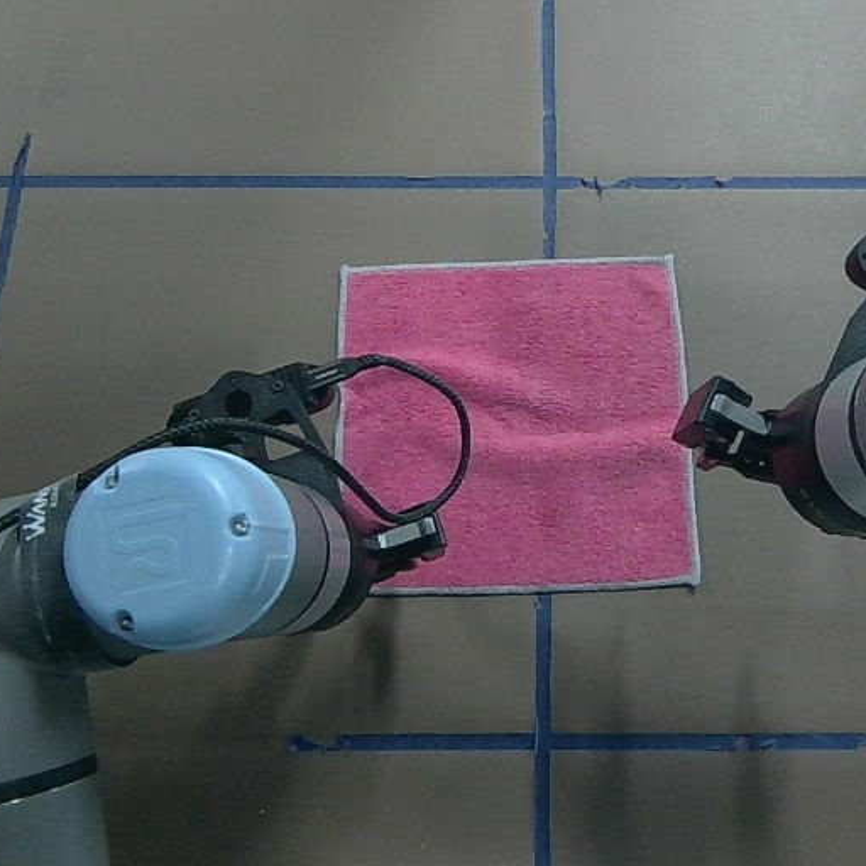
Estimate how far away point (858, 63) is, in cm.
93.7
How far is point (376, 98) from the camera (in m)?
0.927
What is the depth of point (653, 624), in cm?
78.6
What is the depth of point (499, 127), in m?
0.912
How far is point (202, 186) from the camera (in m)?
0.896
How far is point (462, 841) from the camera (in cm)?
73.7
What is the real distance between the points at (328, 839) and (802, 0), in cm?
71.1
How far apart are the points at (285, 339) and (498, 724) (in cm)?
30.8
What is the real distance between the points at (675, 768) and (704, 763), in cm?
1.9
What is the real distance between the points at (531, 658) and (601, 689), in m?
0.050
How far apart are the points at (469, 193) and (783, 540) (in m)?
0.342
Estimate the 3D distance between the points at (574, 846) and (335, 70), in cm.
59.2
